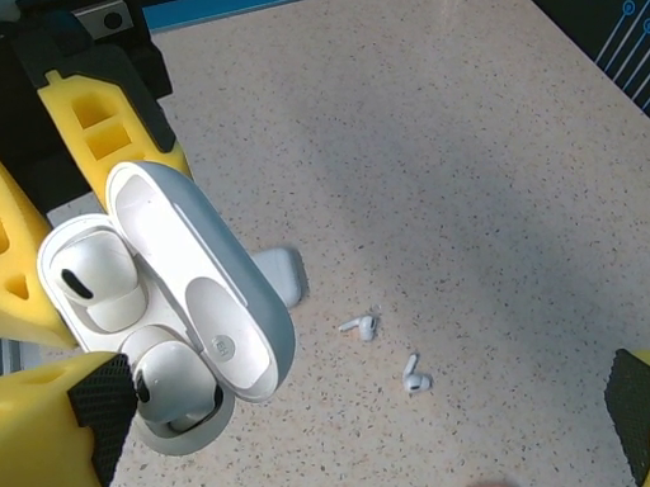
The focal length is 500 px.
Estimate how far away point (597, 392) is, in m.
0.42
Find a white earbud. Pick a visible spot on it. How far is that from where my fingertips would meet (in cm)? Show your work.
Where the fingertips would meet: at (369, 377), depth ≈ 9.3 cm
White earbud: at (94, 269), depth ≈ 10.3 cm
Ahead = object depth - fingertip depth = 10.3 - 9.3 = 1.0 cm
Right of the fingertips ≈ -5.8 cm
Down from the fingertips ≈ -1.9 cm
Distance = √(ahead² + right² + down²) = √(1.0² + (-5.8)² + (-1.9)²) = 6.2 cm
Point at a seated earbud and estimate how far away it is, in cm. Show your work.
Pixel: (175, 387)
Opposite edges: (145, 353), (198, 423)
Size in the image = √((198 - 145)² + (423 - 353)²) = 88 px
True size ≈ 1.9 cm
Depth = focal length × true size / size in the image = 500 × 1.9 / 88 = 10.8 cm
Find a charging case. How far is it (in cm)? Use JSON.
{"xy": [210, 294], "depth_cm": 10.3}
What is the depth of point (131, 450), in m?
0.38
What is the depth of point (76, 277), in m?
0.10
